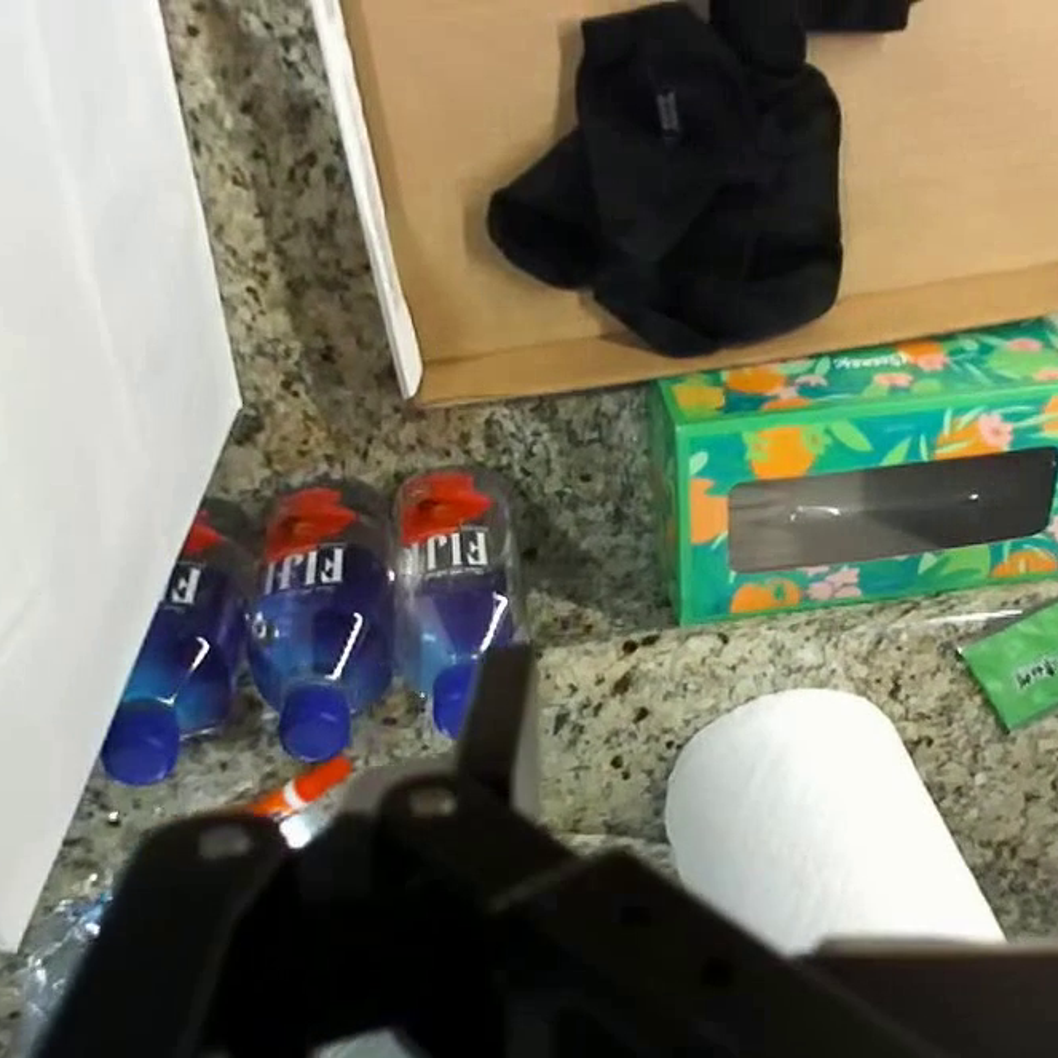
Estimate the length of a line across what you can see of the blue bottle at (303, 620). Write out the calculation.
True size: about 6.6 cm
Edges: (250, 618), (392, 624)
Apparent size = sqrt((392 - 250)^2 + (624 - 618)^2) = 142 px
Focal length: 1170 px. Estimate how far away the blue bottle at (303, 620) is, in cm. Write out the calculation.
Distance = focal length * true size / apparent size = 1170 * 6.6 / 142 = 54.4 cm
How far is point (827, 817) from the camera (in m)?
0.562
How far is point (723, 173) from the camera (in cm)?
54.9
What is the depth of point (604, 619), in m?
0.648
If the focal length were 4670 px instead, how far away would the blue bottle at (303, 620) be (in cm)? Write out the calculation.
Distance = focal length * true size / apparent size = 4670 * 6.6 / 142 = 217.1 cm
